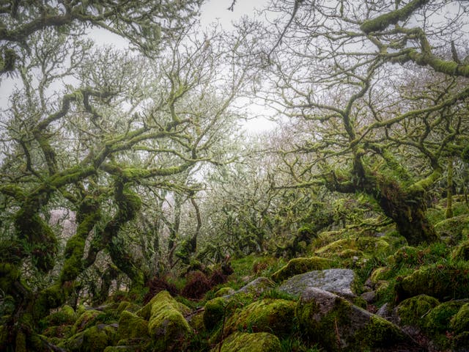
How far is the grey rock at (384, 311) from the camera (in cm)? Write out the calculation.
Endpoints: (385, 302), (385, 317)
Real size ≈ 24.3 cm
Apparent size = 317 - 302 = 15 px
Focal length ≈ 260 px
Distance from the camera = focal length · real size / apparent size = 260 · 24.3 / 15 = 421.2 cm
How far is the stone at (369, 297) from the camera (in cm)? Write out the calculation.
Endpoints: (361, 296), (376, 296)
Real size ≈ 30.5 cm
Apparent size = 376 - 361 = 15 px
Distance from the camera = focal length · real size / apparent size = 260 · 30.5 / 15 = 528.7 cm
